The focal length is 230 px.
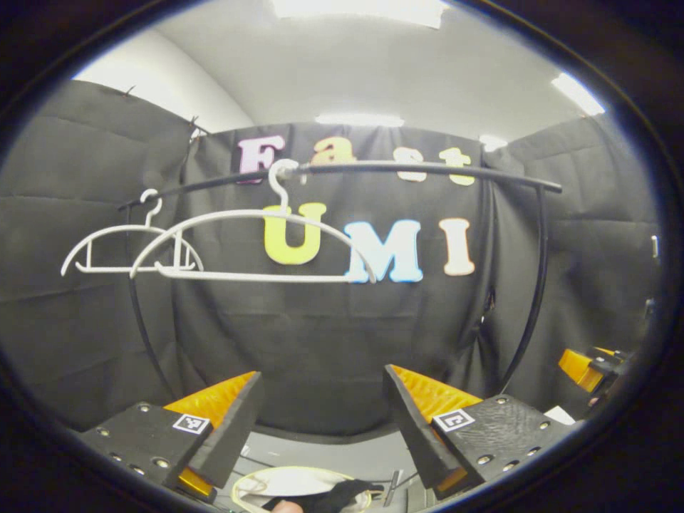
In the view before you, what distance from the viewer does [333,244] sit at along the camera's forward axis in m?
1.10

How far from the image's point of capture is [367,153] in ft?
3.61

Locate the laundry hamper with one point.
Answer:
(268, 474)

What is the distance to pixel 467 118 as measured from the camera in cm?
218.4

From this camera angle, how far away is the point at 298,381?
1.00 metres

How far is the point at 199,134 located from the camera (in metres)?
1.17

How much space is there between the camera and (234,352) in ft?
3.31

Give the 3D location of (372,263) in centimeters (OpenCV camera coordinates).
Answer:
(14.5, 3.6, 104.8)

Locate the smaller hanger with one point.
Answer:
(129, 249)

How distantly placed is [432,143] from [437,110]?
2078mm

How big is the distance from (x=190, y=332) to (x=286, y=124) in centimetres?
150.8

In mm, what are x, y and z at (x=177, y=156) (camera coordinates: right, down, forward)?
(-1025, -742, 1032)

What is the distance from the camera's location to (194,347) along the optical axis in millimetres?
998

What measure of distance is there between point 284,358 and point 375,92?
10.818 ft

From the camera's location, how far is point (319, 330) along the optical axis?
101.5 cm

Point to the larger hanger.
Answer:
(252, 246)

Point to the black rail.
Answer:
[398, 167]

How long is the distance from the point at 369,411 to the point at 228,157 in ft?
6.23

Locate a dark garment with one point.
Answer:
(328,496)
